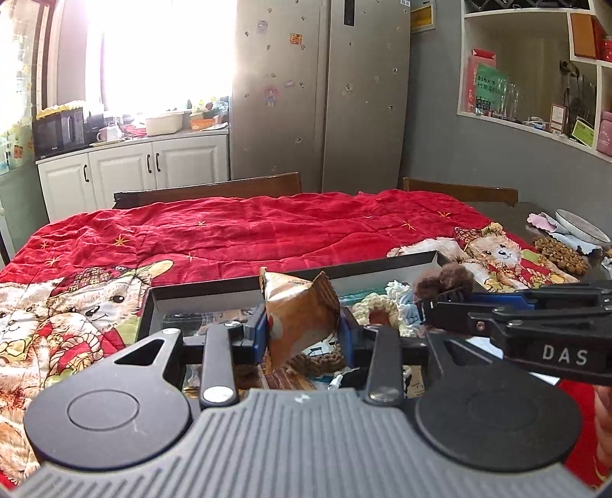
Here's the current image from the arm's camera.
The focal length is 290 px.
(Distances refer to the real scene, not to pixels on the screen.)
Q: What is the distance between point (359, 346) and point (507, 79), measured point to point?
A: 1337 millimeters
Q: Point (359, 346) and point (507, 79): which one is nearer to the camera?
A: point (359, 346)
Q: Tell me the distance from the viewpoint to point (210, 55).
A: 1620 millimeters
